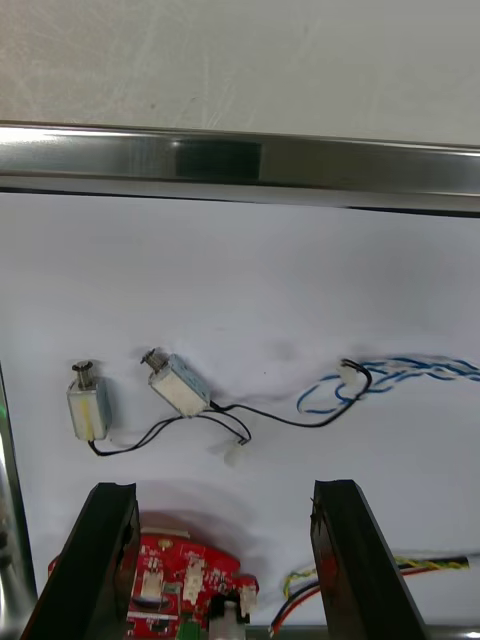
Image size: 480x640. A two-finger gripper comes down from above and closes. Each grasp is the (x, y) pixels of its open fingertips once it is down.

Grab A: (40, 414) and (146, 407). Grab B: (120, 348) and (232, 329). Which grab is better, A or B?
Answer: A

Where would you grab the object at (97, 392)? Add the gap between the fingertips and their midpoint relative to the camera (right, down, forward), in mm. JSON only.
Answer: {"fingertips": [[47, 413], [138, 409]], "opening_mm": 34, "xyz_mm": [-51, 38, 146]}

